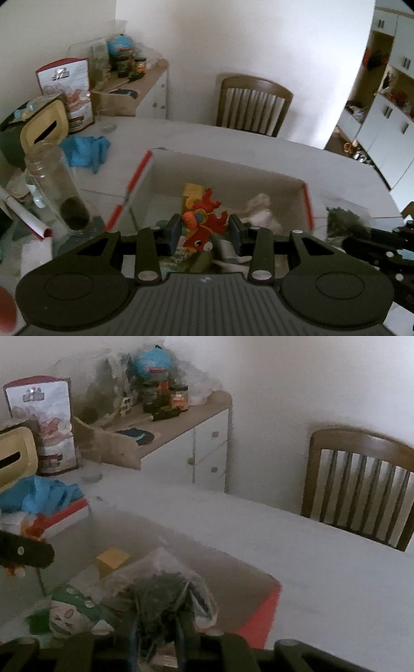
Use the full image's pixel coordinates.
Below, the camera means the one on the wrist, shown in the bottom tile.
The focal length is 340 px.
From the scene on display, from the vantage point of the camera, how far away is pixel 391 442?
981 mm

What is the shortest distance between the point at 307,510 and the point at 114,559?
931mm

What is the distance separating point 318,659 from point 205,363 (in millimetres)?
1269

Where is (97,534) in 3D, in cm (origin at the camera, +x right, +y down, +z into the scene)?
(-14.9, 4.0, 44.9)

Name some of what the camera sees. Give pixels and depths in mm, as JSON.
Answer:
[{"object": "bag", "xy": [166, 588], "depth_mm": 137}]

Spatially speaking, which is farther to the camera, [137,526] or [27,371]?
[27,371]

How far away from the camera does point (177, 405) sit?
1.076m

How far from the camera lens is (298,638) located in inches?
14.97

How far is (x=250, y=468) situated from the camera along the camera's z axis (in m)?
1.339

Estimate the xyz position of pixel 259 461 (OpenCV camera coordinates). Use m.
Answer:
(0.205, -0.164, 1.305)

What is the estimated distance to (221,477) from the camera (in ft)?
4.383

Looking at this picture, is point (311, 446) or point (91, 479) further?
point (311, 446)

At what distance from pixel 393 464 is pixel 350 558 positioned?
0.655m

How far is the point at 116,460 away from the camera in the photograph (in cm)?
78.6

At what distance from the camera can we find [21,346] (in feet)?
2.444

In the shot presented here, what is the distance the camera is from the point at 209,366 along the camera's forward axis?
1.217 metres

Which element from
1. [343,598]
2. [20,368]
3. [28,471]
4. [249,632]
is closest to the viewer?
[249,632]

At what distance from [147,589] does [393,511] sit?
1.162 meters
